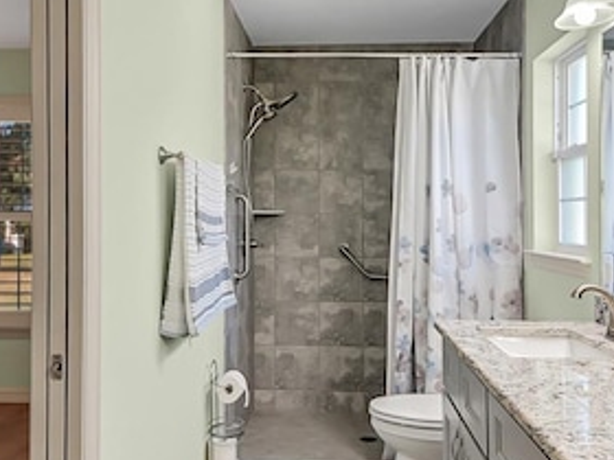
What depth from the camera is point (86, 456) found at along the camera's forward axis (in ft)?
4.54

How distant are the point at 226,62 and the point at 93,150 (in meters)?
2.00

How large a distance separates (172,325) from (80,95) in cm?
86

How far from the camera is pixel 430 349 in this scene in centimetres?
328

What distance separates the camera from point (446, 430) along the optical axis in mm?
2136

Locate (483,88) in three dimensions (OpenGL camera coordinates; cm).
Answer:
(90, 72, -327)

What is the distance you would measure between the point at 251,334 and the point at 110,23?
2.75 m

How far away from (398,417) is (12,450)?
2165 mm

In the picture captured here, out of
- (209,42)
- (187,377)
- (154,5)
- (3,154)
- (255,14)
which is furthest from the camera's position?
(3,154)

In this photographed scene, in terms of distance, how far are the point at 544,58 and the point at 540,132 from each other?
34 centimetres

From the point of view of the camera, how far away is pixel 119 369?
1.61 m

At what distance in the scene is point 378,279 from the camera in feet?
13.5

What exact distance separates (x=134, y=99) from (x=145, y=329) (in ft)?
2.11

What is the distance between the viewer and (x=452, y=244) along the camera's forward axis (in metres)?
3.29

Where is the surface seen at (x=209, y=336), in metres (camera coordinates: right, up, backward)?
(-0.41, -0.45, -2.76)

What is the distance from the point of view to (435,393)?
124 inches

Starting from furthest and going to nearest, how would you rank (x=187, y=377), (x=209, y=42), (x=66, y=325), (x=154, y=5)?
(x=209, y=42) > (x=187, y=377) > (x=154, y=5) > (x=66, y=325)

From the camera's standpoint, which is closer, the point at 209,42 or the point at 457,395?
the point at 457,395

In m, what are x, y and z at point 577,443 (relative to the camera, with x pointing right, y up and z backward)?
(0.43, -0.34, -1.03)

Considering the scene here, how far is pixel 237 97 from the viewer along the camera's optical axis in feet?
11.8

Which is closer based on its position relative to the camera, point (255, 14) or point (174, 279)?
point (174, 279)

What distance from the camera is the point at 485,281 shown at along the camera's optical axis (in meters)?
3.25
